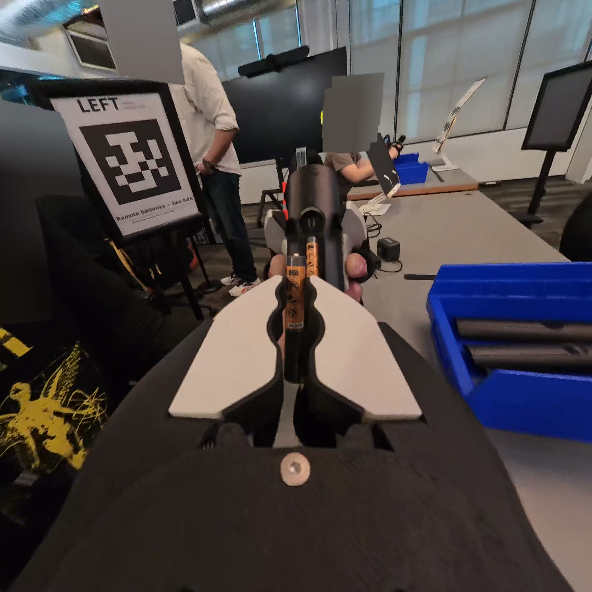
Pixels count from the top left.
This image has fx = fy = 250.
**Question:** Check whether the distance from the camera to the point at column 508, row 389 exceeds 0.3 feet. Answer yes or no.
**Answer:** Yes

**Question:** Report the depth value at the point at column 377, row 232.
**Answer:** 3.6 feet

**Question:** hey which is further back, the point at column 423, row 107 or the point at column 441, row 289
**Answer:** The point at column 423, row 107

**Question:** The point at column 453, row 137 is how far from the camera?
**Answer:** 13.1 feet

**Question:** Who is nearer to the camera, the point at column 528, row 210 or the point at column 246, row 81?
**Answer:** The point at column 528, row 210

